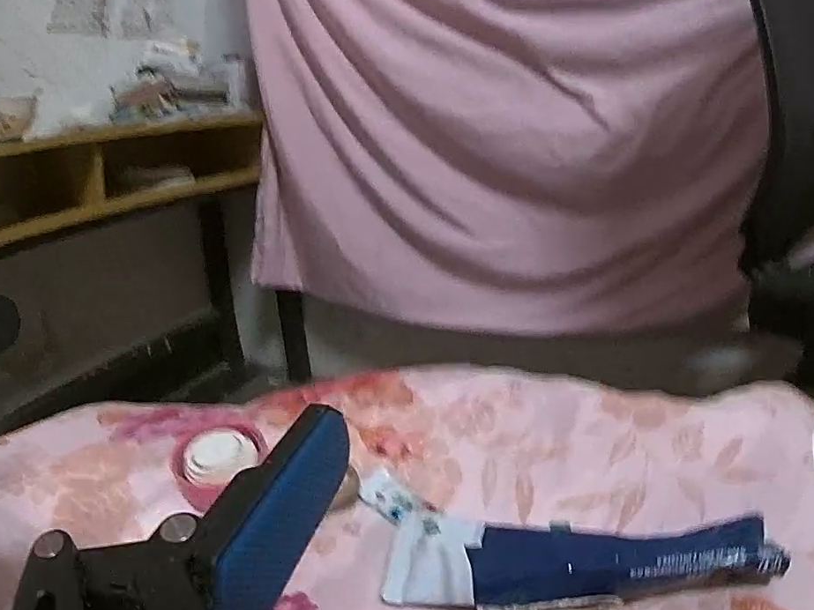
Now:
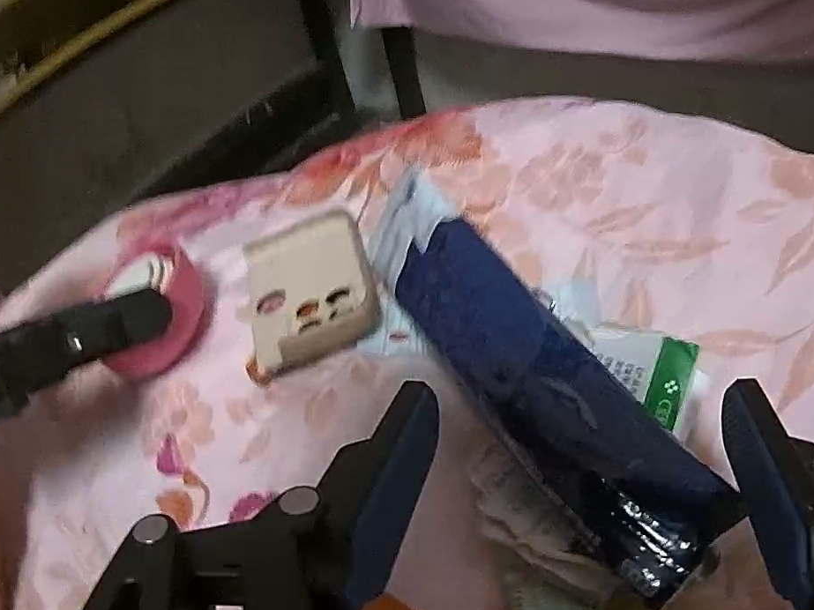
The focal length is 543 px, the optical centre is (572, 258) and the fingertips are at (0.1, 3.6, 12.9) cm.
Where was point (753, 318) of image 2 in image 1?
[596, 487]
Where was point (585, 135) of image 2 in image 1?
[481, 390]
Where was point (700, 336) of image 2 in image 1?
[565, 499]
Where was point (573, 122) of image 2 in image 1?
[474, 382]
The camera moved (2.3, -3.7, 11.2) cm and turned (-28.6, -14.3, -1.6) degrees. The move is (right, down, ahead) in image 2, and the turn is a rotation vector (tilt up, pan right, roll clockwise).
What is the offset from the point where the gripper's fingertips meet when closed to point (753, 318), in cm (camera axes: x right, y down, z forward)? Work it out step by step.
Match in image 1: (596, 487)
Lens distortion: too large to triangulate
Estimated depth ≈ 15.9 cm
Right of the camera ≈ 5.5 cm
Down from the camera ≈ 1.9 cm
From the fingertips = (right, down, depth) − fingertips = (5.5, 1.9, 15.9) − (0.1, 3.6, 12.9) = (5.4, -1.7, 3.0) cm
Is that point where the fingertips would close? no
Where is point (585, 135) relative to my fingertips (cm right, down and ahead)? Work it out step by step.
Match in image 1: (481, 390)
Lens distortion: too large to triangulate
Estimated depth ≈ 22.6 cm
Right of the camera = (x − centre x) × depth ÷ focal length = (585 − 572) × 22.6 ÷ 543 = 0.5 cm
Down from the camera = (y − centre y) × depth ÷ focal length = (135 − 258) × 22.6 ÷ 543 = -5.1 cm
From the fingertips = (right, down, depth) − fingertips = (0.5, -5.1, 22.6) − (0.1, 3.6, 12.9) = (0.4, -8.7, 9.7) cm
Is that point where the fingertips would close? no
